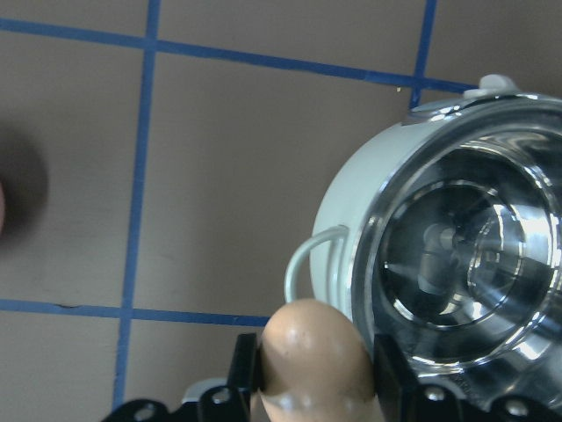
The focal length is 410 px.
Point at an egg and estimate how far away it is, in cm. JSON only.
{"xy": [308, 352], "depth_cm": 14.5}
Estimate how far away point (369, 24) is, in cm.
36.8
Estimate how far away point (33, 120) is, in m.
0.35
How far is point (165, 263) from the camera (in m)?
0.37
